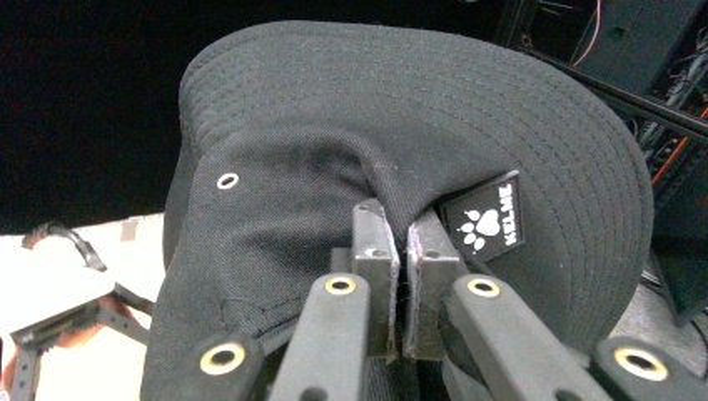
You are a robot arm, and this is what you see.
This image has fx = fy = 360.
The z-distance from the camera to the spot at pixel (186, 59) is 0.977 m.
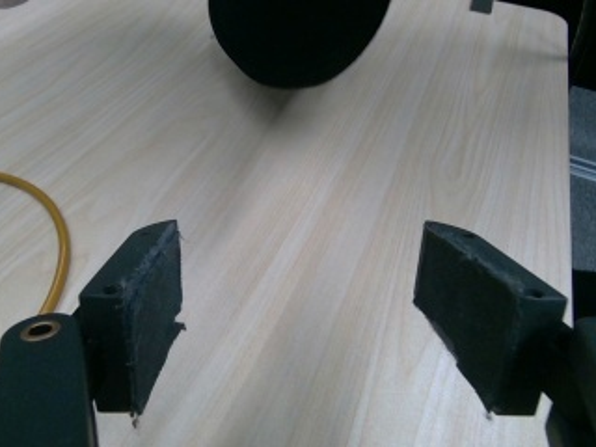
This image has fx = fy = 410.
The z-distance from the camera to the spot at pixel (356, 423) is 0.170 m.
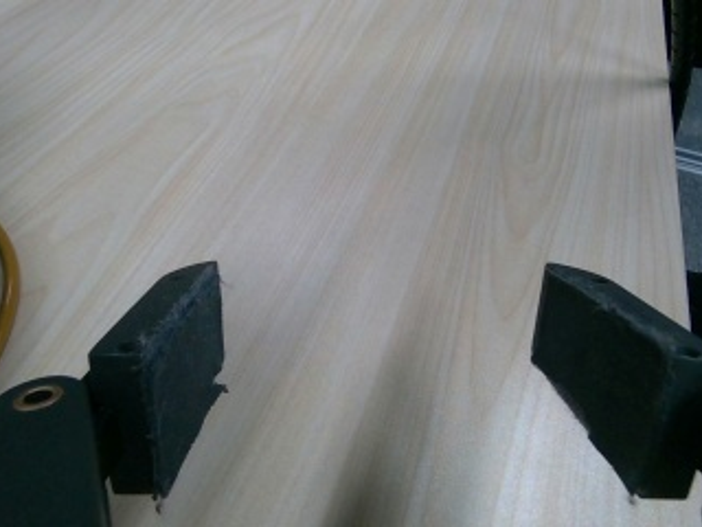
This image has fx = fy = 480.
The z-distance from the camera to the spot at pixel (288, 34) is 0.301 m.
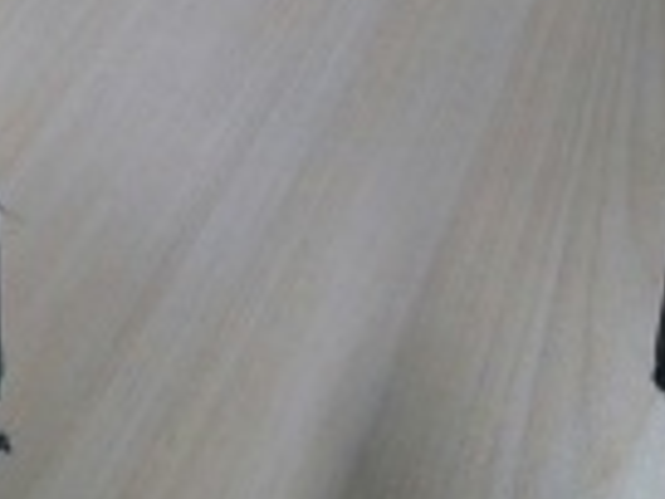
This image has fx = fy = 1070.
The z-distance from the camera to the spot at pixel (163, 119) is 0.212 m.
